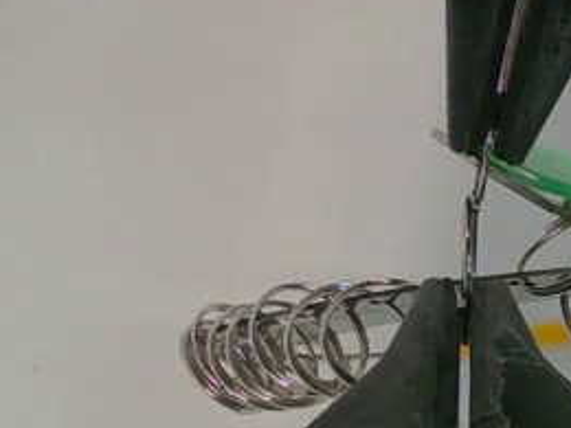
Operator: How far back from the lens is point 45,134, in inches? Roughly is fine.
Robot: It's roughly 27 inches from the lens.
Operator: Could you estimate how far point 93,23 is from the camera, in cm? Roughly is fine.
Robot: Roughly 68 centimetres from the viewpoint.
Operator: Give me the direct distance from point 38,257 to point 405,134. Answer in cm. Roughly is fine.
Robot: 29 centimetres or so.
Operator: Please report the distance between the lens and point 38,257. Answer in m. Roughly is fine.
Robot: I'd say 0.66 metres.
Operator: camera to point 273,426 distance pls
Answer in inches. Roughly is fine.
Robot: I'd estimate 19 inches.
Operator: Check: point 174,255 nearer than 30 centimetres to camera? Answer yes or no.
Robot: no
